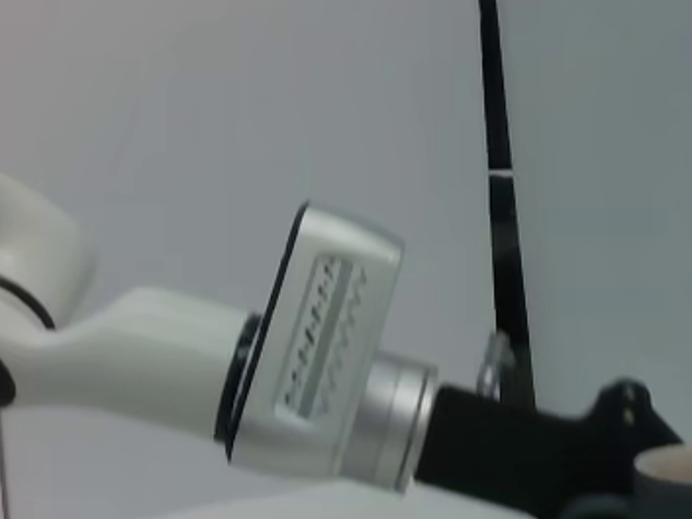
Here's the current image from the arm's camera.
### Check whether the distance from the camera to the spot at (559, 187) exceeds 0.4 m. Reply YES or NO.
YES

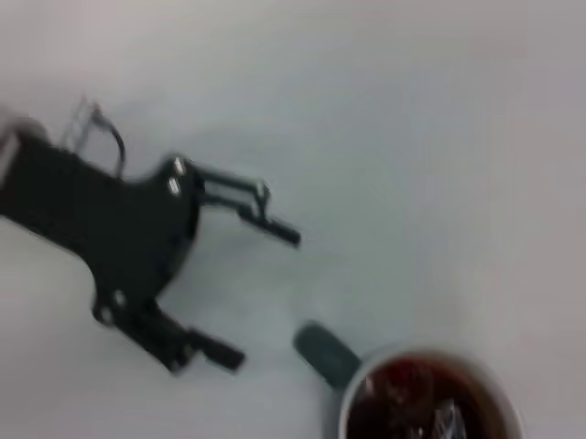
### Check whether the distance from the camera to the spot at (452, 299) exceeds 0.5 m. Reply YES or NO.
NO

